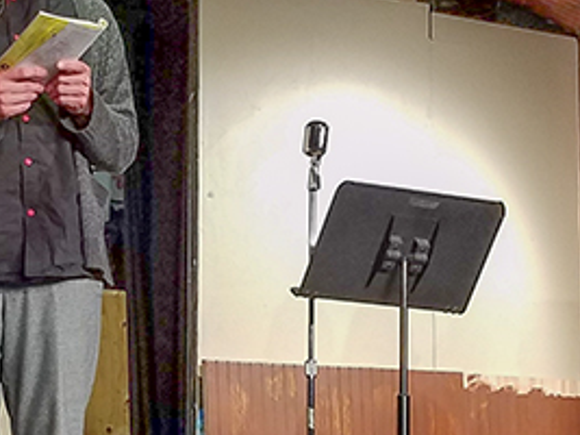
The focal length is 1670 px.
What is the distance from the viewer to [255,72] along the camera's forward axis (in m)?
6.12

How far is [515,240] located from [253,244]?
110 cm

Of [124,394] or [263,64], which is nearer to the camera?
[263,64]

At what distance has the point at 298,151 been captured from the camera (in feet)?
20.1

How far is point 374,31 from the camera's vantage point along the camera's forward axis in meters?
6.37

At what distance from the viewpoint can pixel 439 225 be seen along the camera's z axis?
3.83 meters

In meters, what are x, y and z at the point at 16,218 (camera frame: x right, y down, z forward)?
(-0.45, 0.00, 2.81)

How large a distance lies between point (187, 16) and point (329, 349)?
134 cm

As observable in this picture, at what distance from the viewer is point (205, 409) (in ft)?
19.0

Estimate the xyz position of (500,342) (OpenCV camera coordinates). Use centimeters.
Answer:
(81, 48, 638)

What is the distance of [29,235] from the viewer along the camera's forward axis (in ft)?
9.19

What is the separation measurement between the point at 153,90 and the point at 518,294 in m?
1.66

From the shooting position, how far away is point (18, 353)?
2.84 m

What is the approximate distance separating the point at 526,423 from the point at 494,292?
515mm

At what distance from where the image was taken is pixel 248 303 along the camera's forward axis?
19.6ft

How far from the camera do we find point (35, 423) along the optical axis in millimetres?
2824

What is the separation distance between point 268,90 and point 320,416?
47.3 inches

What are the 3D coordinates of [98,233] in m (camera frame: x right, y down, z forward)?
(-0.33, 0.03, 2.91)

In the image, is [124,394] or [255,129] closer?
[255,129]

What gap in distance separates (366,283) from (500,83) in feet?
9.48
